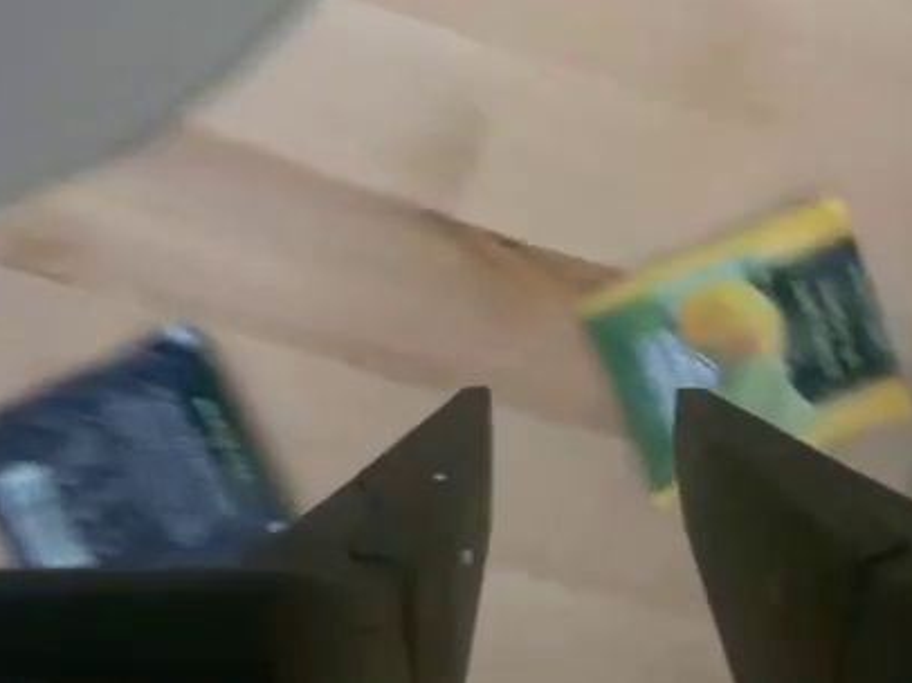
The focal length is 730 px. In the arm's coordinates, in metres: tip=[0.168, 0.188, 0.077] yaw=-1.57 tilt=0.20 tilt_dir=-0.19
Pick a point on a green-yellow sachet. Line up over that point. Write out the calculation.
Green-yellow sachet: pixel (764, 344)
Spot straight below the gripper: (548, 306)
Gap right in the picture: about 0.061 m
Gap up in the picture: about -0.010 m
Picture right, in the arm's axes = (cos(yaw), sin(yaw)) = (cos(-1.57), sin(-1.57)) = (0.001, -1.000)
Picture up, in the arm's axes = (-sin(yaw), cos(yaw)) = (1.000, 0.001)
Move = gap right * picture right + gap up * picture up = 0.061 * (0.001, -1.000) + (-0.010) * (1.000, 0.001) = (-0.010, -0.061) m
New position = tip + move = (0.168, 0.188) + (-0.010, -0.061) = (0.158, 0.127) m
Length of the move = sqrt((-0.010)^2 + (-0.061)^2) = 0.062 m
Lined up before moving (within 0.02 m)? 0.062 >= 0.02, so no
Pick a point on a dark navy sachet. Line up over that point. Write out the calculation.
Dark navy sachet: pixel (113, 450)
Spot straight below the gripper: (548, 306)
Gap right in the picture: about -0.116 m
Gap up in the picture: about -0.037 m
Picture right, in the arm's axes = (cos(yaw), sin(yaw)) = (cos(-1.57), sin(-1.57)) = (0.001, -1.000)
Picture up, in the arm's axes = (-sin(yaw), cos(yaw)) = (1.000, 0.001)
Move = gap right * picture right + gap up * picture up = -0.116 * (0.001, -1.000) + (-0.037) * (1.000, 0.001) = (-0.037, 0.116) m
New position = tip + move = (0.168, 0.188) + (-0.037, 0.116) = (0.131, 0.304) m
Length of the move = sqrt((-0.037)^2 + 0.116^2) = 0.122 m
Lined up before moving (within 0.02 m)? 0.122 >= 0.02, so no
